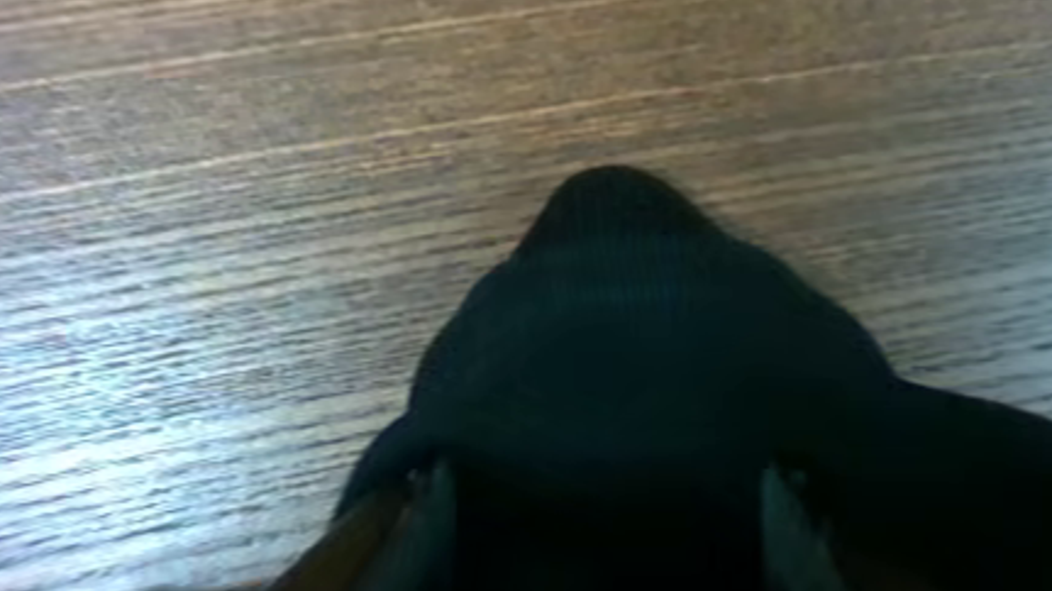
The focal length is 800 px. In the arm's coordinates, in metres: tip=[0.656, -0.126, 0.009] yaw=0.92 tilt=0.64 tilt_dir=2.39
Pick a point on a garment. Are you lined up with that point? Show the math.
Garment: at (648, 379)
Where the gripper would land, going straight down: (602, 481)
Error right in the picture ≈ 0.006 m
Error up in the picture ≈ 0.013 m
Picture right, in the arm's axes = (cos(yaw), sin(yaw)) = (cos(0.92), sin(0.92)) = (0.606, 0.796)
Picture up, in the arm's axes = (-sin(yaw), cos(yaw)) = (-0.796, 0.606)
Move = error right * picture right + error up * picture up = 0.006 * (0.606, 0.796) + 0.013 * (-0.796, 0.606) = (-0.007, 0.013) m
Goal = tip + move = (0.656, -0.126) + (-0.007, 0.013) = (0.649, -0.113) m
Distance to move = sqrt((-0.007)^2 + 0.013^2) = 0.015 m
Lined up (within 0.02 m)? 0.015 < 0.02, so yes
